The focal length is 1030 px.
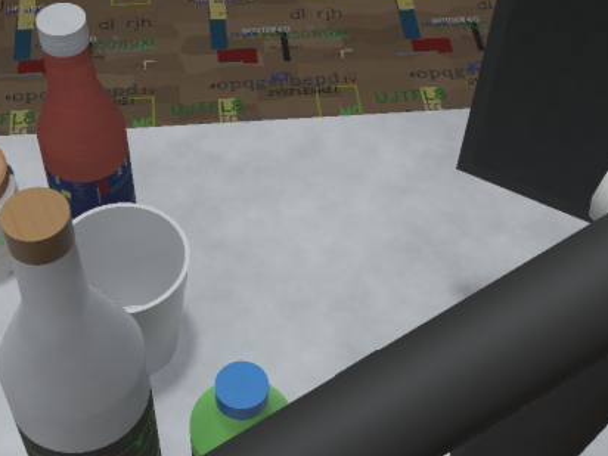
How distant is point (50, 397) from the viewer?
496 millimetres

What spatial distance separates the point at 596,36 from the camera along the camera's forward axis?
55.4cm

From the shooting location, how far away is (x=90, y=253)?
2.329 ft

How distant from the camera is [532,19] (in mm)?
567

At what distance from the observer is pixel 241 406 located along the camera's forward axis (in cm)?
55.3

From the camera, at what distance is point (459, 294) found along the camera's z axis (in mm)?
788

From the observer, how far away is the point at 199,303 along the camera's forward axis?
773 millimetres

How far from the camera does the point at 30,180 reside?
0.841 meters

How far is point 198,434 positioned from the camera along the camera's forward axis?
58.4cm

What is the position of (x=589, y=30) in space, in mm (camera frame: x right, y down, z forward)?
(151, -105, 554)

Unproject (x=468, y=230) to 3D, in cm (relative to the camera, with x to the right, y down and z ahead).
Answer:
(13.1, 0.2, 82.7)
